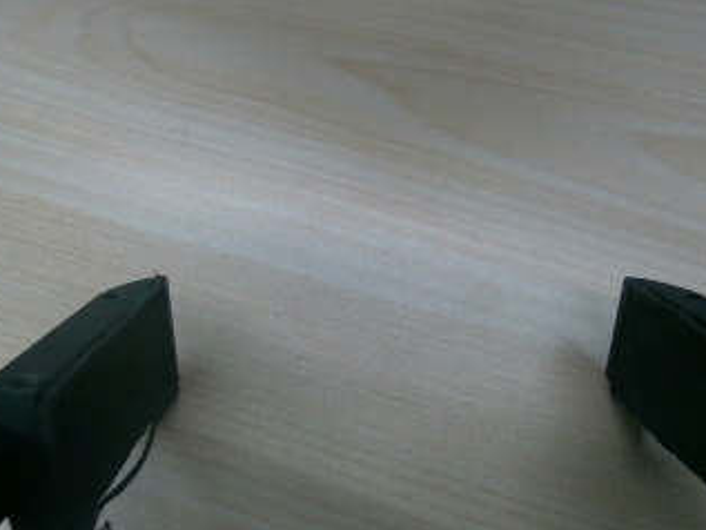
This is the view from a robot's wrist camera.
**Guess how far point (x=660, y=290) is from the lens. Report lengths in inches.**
About 3.0 in

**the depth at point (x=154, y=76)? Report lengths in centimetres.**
About 14.0 cm

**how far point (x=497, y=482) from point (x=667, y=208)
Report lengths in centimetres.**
About 8.0 cm

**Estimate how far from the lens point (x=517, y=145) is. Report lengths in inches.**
About 5.0 in

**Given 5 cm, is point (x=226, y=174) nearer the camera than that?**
No

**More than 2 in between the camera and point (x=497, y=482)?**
Yes

